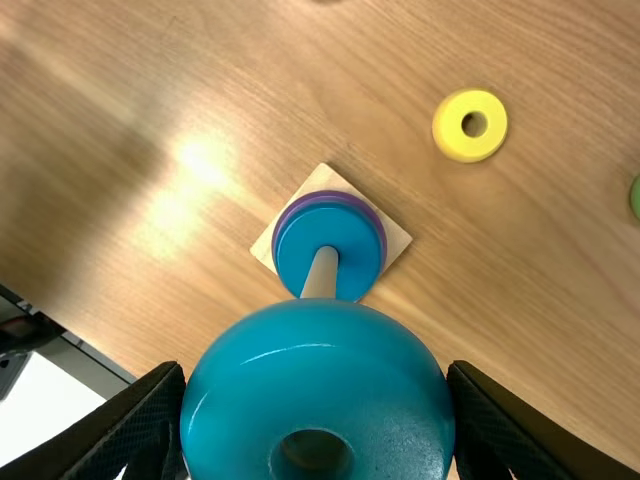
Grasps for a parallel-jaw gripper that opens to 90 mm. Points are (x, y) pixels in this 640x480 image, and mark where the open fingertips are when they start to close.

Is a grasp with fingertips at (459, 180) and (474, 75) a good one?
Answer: Yes

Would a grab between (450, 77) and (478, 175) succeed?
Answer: Yes

